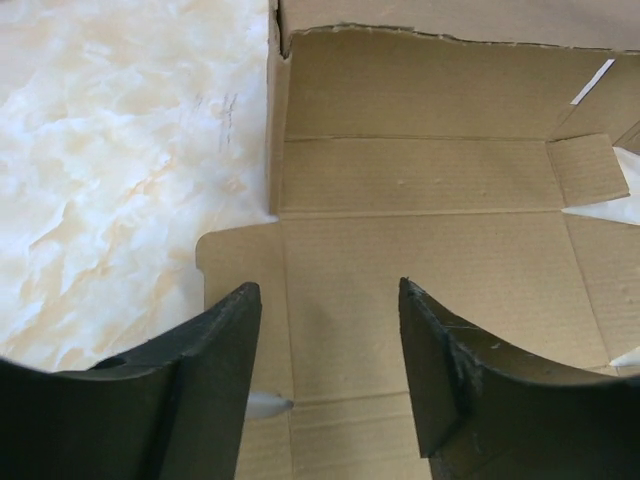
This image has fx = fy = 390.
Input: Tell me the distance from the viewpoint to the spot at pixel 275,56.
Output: 12.5 centimeters
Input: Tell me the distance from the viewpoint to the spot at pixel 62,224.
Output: 18.6 centimeters
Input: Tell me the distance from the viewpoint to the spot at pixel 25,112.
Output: 20.2 centimeters
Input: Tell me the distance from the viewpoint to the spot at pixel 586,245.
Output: 23.0 centimeters
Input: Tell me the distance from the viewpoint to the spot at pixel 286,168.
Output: 21.4 centimeters
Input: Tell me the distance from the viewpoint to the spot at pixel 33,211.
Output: 18.6 centimeters
